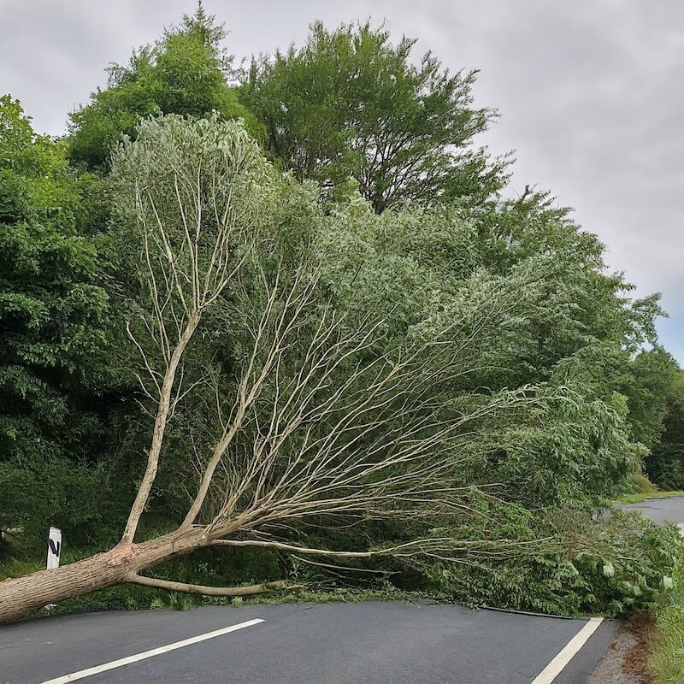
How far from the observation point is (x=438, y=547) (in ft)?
19.8

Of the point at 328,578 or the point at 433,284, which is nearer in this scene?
the point at 328,578

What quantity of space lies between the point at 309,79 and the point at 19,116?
10.8 meters

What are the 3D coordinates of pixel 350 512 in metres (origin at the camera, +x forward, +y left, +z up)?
(7.00, -0.11, -2.16)

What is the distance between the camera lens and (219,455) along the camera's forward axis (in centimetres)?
695

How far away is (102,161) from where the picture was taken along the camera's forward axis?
13.1m

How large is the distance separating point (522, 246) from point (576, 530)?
7.09 metres

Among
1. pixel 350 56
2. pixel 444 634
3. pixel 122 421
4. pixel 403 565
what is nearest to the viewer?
pixel 444 634

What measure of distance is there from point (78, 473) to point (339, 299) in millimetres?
4773

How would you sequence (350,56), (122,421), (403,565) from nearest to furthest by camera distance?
(403,565) < (122,421) < (350,56)

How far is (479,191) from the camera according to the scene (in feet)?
58.4

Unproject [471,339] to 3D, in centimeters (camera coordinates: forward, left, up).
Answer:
(736, -172, 4)

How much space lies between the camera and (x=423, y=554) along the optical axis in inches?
243

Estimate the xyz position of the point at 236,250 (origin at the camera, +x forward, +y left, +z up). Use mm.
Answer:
(8141, 1553, 1352)

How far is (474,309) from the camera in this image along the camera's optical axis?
7.12 meters

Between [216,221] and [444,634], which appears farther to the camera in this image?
[216,221]

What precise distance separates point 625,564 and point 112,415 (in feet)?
27.0

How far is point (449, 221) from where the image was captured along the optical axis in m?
9.49

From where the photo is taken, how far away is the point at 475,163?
18.0 m

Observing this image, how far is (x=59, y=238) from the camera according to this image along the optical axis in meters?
7.76

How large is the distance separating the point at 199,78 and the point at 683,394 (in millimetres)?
41097

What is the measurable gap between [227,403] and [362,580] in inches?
127
